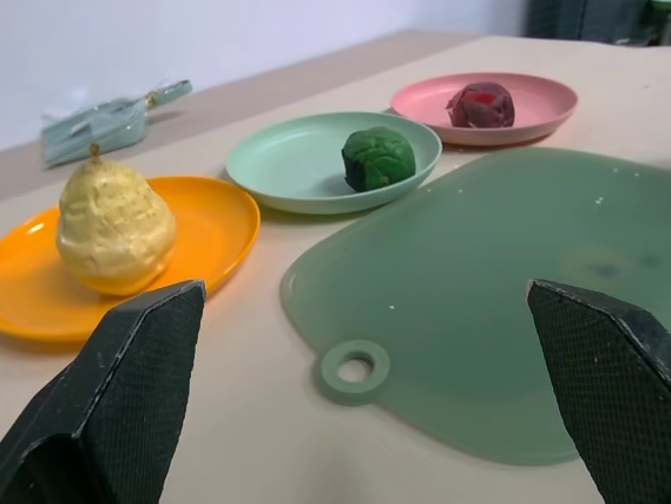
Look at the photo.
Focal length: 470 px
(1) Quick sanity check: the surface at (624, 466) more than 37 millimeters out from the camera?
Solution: Yes.
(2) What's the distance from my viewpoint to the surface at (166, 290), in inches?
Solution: 3.4 inches.
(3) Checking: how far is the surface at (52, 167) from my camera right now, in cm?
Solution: 52.3 centimeters.
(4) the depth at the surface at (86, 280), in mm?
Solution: 271 millimeters.
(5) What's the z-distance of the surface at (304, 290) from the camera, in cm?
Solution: 28.5 centimeters.
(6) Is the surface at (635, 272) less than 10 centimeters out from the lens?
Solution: No.
